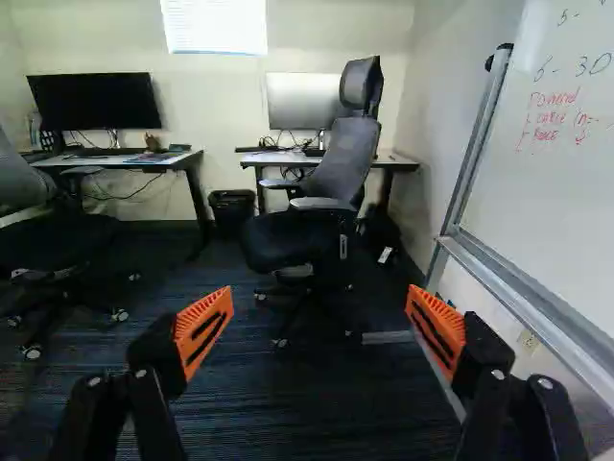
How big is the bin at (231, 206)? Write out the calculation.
Physical span: about 42.3 cm
Endpoints: (231, 190), (233, 237)
Span in the image = sqrt((233 - 231)^2 + (237 - 190)^2) = 47 px
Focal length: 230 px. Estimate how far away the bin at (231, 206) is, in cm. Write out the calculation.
Distance from the camera = focal length * physical span / span in the image = 230 * 42.3 / 47 = 207.0 cm
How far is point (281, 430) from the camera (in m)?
0.854
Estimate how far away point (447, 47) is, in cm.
130.1
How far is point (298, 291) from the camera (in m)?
1.490
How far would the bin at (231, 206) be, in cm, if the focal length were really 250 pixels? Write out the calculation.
Distance from the camera = focal length * physical span / span in the image = 250 * 42.3 / 47 = 225.0 cm
